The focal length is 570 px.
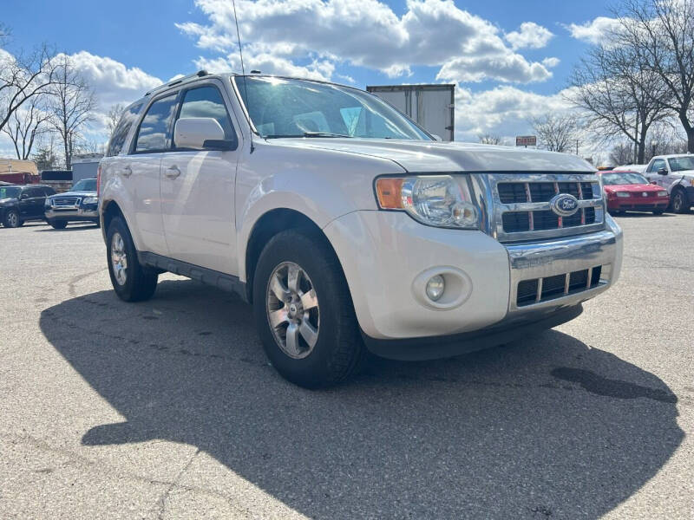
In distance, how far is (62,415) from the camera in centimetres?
290

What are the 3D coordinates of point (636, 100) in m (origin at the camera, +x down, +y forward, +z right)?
(-8.76, 30.94, 15.83)

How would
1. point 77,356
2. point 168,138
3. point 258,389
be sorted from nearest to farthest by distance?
point 258,389 < point 77,356 < point 168,138

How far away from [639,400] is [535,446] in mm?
836

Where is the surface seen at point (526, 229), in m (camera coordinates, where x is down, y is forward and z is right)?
(-0.16, 2.85, 0.90)

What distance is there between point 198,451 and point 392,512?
0.95m

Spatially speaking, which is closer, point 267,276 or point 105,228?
point 267,276

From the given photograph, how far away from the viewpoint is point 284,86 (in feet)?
13.5

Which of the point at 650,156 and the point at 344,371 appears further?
the point at 650,156

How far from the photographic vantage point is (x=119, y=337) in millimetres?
4352

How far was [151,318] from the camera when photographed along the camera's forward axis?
4941mm

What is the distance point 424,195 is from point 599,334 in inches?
88.7

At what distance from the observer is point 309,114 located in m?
3.96

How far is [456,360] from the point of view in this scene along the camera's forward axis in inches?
142

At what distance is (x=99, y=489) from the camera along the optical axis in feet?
7.23

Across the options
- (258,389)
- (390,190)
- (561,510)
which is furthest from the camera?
(258,389)

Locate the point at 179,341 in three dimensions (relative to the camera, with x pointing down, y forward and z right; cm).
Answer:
(61, 423, -126)

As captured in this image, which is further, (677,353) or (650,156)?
(650,156)

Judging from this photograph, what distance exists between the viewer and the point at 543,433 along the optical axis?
259 cm

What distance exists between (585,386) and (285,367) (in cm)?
167

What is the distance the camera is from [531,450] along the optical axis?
244cm

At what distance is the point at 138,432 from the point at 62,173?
41778mm

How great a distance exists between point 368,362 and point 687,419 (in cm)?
173
